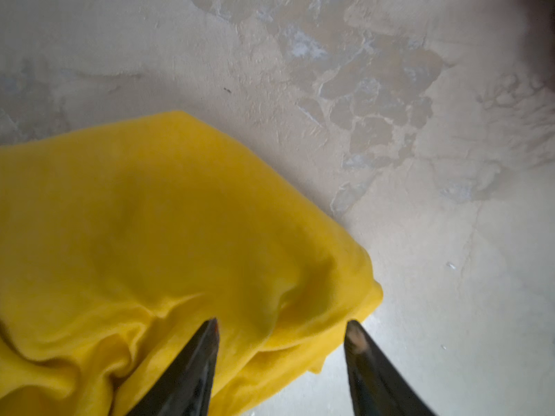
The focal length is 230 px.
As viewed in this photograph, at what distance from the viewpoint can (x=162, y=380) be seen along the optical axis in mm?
67

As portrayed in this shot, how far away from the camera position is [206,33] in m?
0.132

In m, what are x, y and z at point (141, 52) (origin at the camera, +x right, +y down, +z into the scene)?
(-0.076, -0.081, 0.130)

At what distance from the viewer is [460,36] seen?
0.145 m

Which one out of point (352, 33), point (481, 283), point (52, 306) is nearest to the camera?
point (52, 306)

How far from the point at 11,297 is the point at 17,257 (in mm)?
19

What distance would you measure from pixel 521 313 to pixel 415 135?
143 millimetres

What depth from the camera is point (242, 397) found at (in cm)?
13.5

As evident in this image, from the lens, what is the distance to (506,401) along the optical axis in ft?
0.552

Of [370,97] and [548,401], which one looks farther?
[548,401]

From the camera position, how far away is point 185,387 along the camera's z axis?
6.8 centimetres

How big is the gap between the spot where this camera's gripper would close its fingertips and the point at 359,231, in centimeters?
8.2

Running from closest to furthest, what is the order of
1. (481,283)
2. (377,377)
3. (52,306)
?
1. (377,377)
2. (52,306)
3. (481,283)

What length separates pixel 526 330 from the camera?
0.544 ft

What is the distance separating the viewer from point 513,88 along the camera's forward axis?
5.96 inches

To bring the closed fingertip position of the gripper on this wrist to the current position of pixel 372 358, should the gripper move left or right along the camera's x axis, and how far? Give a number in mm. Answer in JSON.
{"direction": "right", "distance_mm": 28}

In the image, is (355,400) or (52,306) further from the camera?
(52,306)

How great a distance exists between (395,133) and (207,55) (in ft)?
0.400

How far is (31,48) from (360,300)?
209 millimetres

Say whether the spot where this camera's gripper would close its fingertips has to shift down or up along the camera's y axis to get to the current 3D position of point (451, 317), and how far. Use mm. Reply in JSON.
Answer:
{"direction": "down", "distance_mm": 22}

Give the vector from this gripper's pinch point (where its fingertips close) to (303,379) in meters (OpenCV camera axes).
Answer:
(0.016, 0.055, 0.057)

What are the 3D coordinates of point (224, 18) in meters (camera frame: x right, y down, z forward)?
(-0.030, -0.102, 0.132)

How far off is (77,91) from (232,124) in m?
0.085

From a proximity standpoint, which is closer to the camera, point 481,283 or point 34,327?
point 34,327

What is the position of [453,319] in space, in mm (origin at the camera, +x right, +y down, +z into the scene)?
(121, 72, 160)

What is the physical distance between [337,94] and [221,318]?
13.4 centimetres

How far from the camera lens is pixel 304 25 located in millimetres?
136
